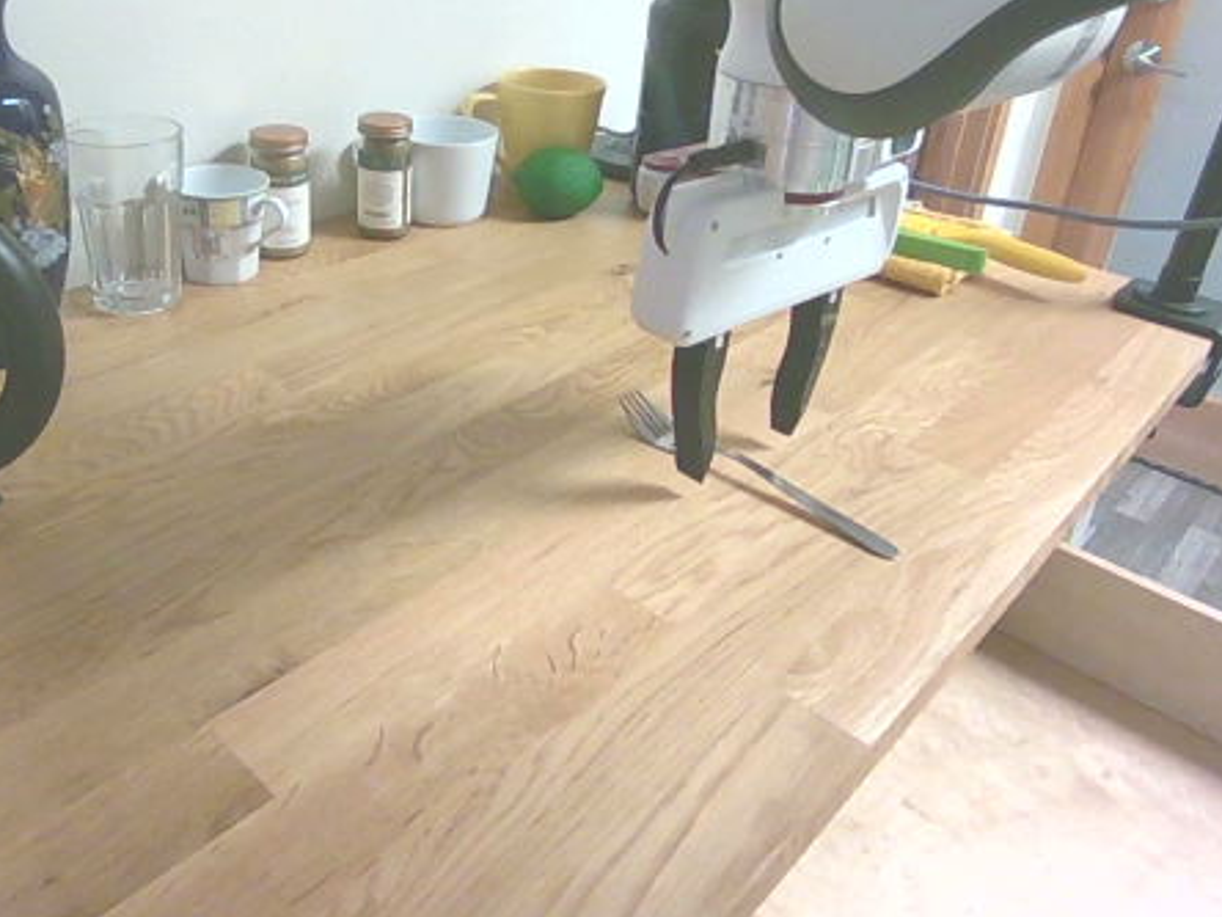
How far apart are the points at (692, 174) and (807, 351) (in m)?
0.175
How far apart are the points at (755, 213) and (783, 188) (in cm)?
2.3
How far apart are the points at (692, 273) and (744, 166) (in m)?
0.067
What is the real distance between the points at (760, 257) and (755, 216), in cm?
2.6
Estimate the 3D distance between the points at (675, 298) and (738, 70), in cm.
12.0
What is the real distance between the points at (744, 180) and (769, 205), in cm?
1.9
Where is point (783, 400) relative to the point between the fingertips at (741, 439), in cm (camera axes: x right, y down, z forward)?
3.1, -2.1, 2.0
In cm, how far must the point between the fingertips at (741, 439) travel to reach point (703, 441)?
5.4
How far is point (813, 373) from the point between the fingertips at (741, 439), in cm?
6.0
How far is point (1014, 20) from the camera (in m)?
0.371
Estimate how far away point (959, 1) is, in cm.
37.7
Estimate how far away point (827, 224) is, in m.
0.594
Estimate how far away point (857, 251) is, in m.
0.620
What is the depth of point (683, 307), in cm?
52.9
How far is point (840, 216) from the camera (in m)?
0.600
